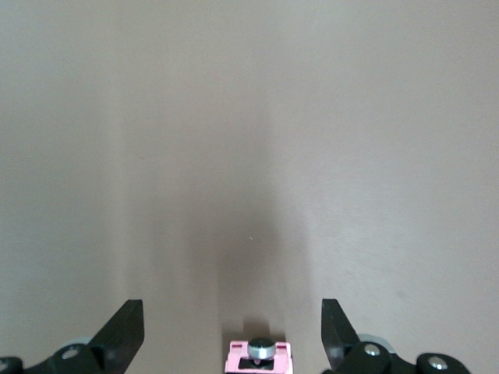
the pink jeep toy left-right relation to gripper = Right
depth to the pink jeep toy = 22 cm
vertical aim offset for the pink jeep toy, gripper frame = Down: 6 cm
